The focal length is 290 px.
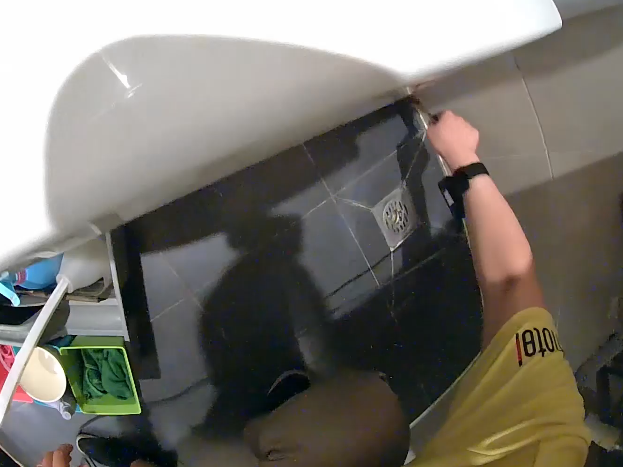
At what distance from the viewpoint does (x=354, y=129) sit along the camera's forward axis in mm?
518

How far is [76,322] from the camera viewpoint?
287 millimetres

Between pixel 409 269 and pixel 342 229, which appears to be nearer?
pixel 342 229

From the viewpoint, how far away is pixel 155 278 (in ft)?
1.34

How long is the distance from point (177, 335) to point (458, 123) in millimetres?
584

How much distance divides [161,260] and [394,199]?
45.8 centimetres

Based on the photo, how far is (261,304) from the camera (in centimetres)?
48.6

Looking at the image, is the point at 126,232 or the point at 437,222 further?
the point at 437,222

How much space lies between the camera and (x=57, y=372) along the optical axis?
0.26 meters

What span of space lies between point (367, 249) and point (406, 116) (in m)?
0.30

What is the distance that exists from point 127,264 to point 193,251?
0.11 metres

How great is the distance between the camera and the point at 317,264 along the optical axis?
1.711 ft

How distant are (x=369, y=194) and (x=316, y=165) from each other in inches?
4.95

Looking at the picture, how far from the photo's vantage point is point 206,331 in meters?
0.45

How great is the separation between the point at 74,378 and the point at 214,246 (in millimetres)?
307

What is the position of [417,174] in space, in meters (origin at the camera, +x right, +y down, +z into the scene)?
(0.235, -0.127, 0.594)

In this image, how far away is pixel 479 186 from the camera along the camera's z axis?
1.107 feet

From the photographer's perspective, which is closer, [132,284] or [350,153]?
[132,284]

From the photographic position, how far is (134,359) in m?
0.40

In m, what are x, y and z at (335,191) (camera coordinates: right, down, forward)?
(0.045, -0.076, 0.522)

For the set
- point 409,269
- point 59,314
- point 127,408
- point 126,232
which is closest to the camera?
point 59,314

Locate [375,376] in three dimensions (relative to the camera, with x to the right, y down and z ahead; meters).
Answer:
(0.165, 0.342, 0.620)

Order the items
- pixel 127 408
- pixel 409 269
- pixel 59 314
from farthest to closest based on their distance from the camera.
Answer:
pixel 409 269 → pixel 127 408 → pixel 59 314
